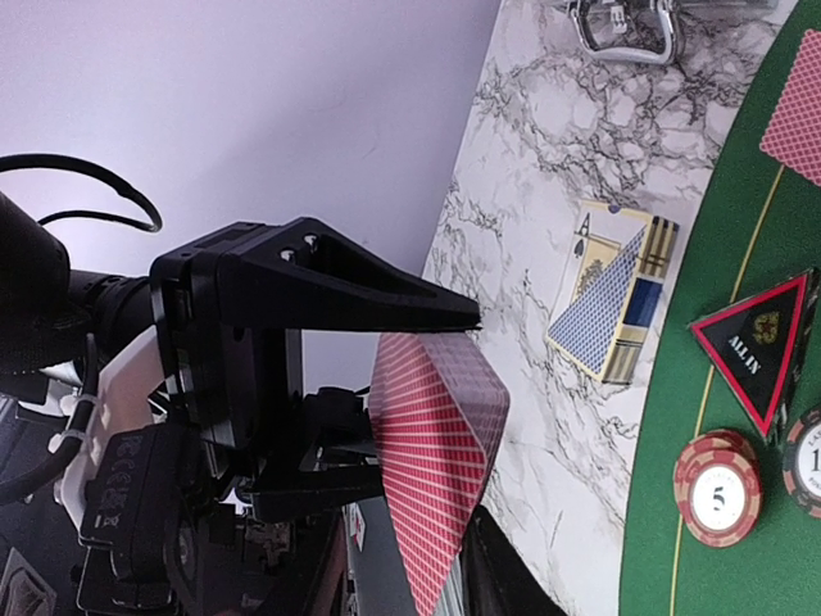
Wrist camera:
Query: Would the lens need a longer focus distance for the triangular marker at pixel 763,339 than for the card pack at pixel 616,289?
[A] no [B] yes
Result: [A] no
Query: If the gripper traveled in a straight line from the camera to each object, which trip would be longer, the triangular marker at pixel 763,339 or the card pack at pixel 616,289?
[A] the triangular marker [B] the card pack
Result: [B] the card pack
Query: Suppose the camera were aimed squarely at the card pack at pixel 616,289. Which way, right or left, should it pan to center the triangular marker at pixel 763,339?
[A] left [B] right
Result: [B] right
